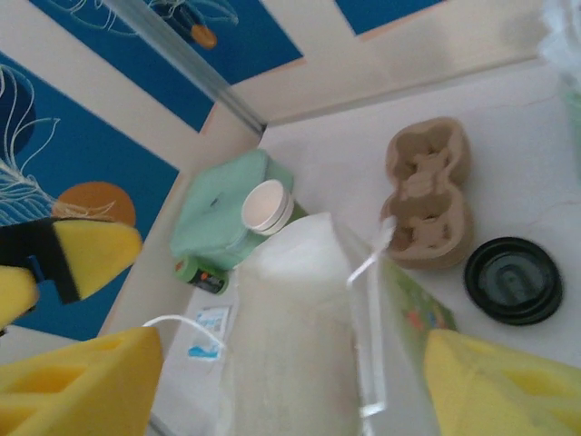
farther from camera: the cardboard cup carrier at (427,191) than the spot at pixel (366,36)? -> no
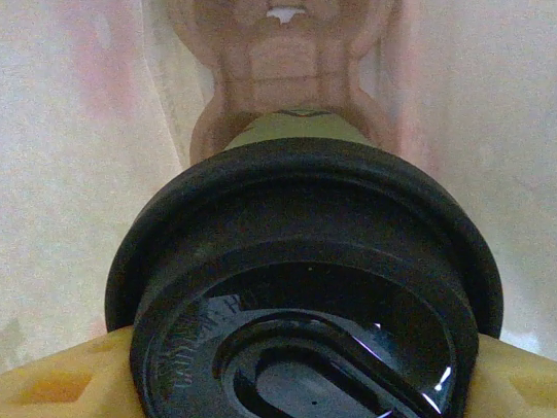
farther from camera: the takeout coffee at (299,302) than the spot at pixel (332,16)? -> no
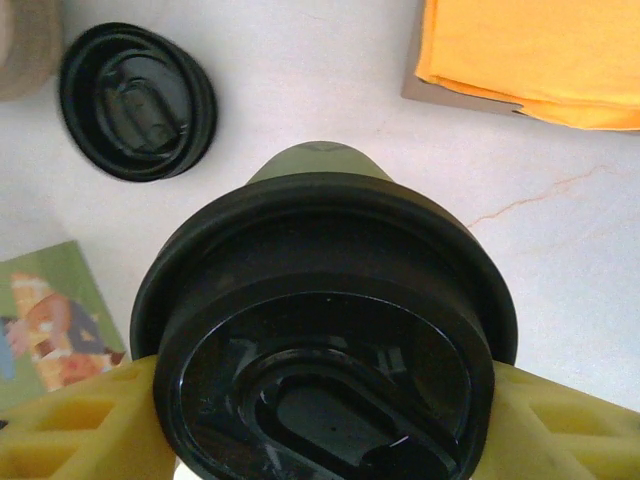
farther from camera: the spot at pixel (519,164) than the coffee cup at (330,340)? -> yes
